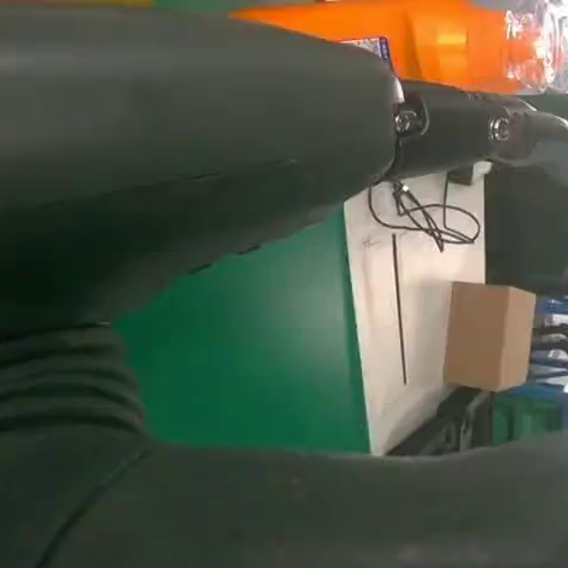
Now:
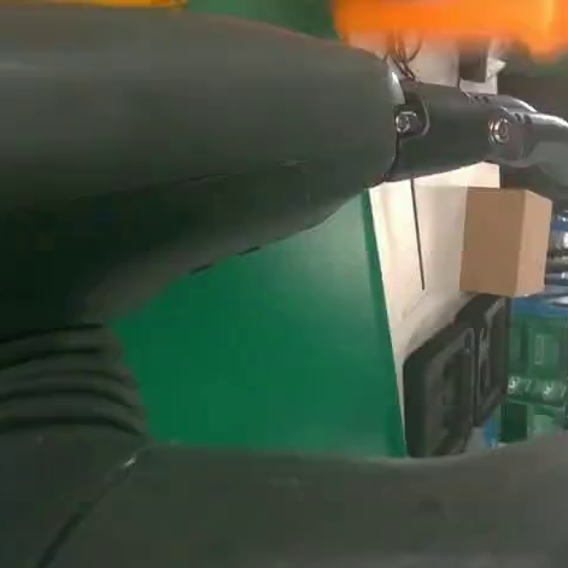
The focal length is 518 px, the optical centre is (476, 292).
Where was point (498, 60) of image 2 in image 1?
[485, 164]
